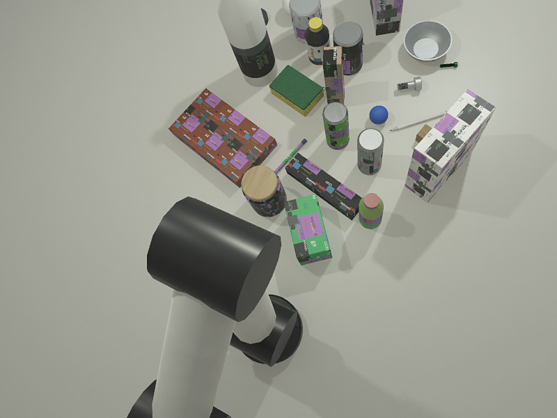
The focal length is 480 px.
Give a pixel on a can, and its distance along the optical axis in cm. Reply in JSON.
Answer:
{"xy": [350, 46], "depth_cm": 105.1}

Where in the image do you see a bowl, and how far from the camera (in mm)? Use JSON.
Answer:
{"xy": [427, 40], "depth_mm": 1153}

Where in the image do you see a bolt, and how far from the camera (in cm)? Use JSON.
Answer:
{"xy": [411, 84], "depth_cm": 110.6}

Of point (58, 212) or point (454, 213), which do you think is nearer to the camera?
point (454, 213)

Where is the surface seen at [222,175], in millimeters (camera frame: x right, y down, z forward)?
(-133, -78, 1139)

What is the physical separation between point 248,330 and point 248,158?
1.559 ft

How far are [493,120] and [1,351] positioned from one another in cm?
122.9

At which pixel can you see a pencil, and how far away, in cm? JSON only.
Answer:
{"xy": [290, 155], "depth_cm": 111.7}

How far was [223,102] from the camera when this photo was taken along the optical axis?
1.156 m

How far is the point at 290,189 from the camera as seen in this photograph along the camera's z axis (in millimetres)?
1102

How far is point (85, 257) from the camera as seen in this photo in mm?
1134

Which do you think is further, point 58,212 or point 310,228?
point 58,212

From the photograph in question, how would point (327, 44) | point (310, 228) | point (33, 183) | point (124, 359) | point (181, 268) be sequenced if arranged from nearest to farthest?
point (181, 268)
point (310, 228)
point (124, 359)
point (327, 44)
point (33, 183)

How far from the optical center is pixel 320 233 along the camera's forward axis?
97.4 centimetres

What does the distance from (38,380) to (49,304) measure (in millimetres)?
167

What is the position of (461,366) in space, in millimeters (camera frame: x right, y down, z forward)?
(357, 307, 936)

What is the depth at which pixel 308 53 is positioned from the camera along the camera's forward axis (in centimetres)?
116.7

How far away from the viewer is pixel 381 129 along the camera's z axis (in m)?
1.109

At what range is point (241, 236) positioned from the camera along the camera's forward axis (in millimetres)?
513

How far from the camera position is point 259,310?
2.233 ft

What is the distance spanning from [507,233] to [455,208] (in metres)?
0.113
